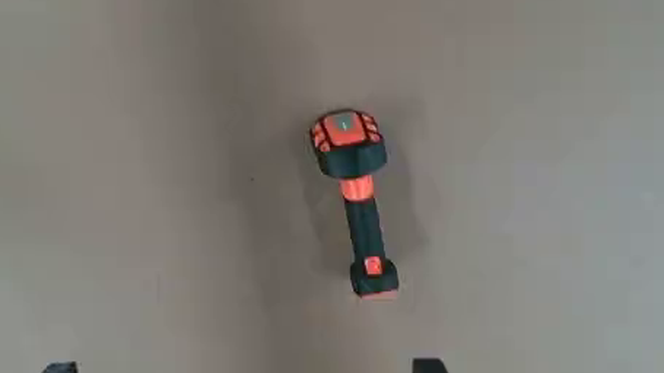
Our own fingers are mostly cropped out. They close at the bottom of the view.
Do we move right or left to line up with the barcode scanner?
right
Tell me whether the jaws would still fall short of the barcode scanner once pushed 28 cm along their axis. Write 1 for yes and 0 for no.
1
